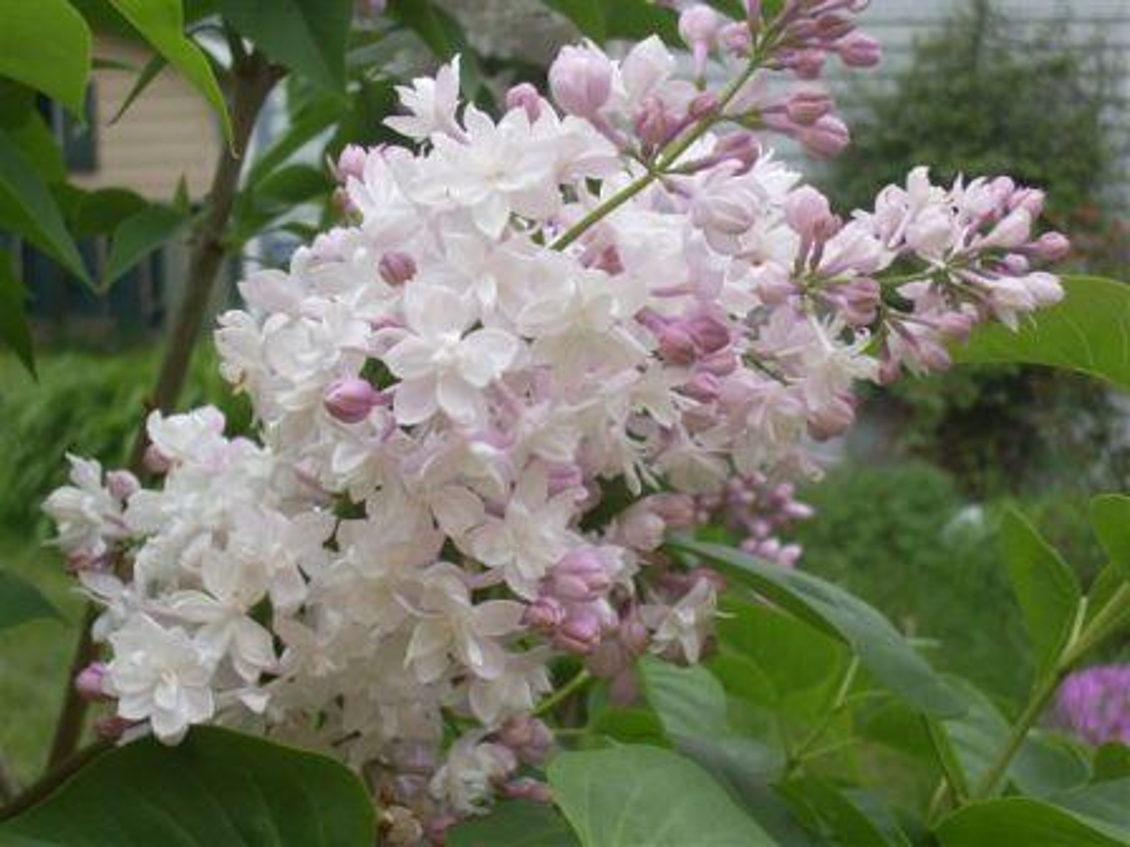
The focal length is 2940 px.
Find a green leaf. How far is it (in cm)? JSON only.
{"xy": [838, 623], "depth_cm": 60.2}
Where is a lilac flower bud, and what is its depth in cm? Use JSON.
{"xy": [581, 81], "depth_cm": 57.5}
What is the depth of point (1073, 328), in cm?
61.9
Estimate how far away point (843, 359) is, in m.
0.59
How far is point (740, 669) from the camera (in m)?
0.71
